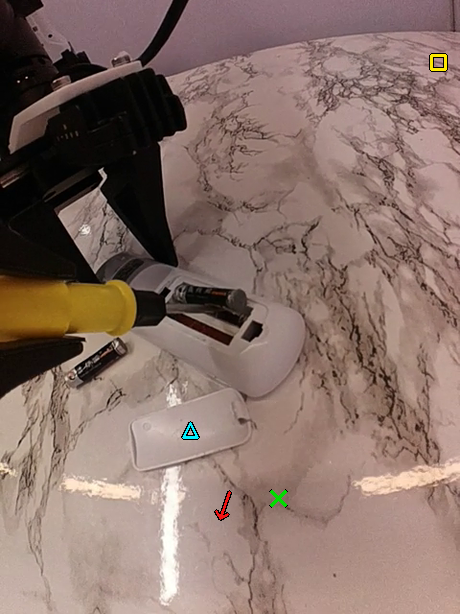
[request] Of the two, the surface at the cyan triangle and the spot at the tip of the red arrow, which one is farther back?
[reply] The surface at the cyan triangle.
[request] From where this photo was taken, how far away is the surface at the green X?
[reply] Around 117 mm.
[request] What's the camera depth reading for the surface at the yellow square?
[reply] Around 315 mm.
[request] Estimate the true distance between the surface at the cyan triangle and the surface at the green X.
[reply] Around 50 mm.
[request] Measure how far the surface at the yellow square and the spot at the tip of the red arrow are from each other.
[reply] Around 549 mm.
